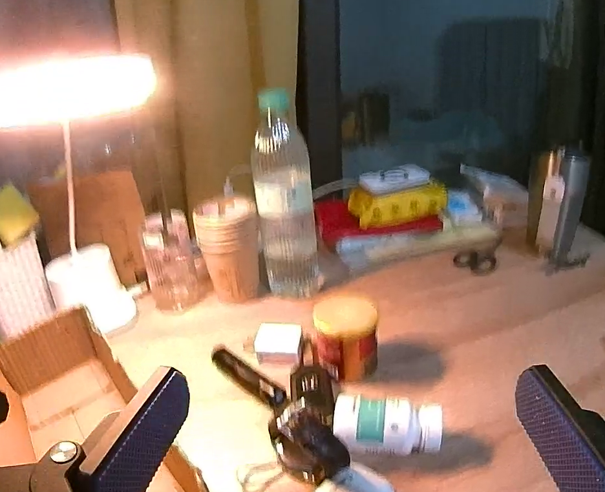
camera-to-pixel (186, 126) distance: 54.8 cm
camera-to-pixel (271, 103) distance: 38.8 cm
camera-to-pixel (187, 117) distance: 54.2 cm
